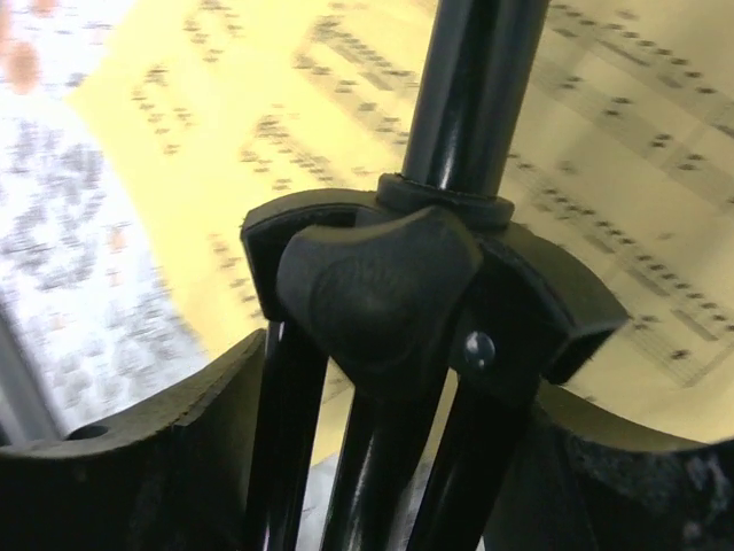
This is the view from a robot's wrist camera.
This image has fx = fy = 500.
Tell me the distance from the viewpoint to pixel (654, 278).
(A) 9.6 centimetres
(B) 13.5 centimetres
(B)
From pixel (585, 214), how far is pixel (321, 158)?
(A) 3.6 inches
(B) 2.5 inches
(A)
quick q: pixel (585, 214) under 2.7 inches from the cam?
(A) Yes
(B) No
(B)
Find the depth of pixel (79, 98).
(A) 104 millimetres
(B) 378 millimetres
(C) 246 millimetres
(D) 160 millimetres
(C)
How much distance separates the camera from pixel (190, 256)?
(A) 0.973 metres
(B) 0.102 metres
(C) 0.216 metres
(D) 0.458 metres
(C)
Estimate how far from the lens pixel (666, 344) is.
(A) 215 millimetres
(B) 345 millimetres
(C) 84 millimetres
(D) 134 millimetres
(D)
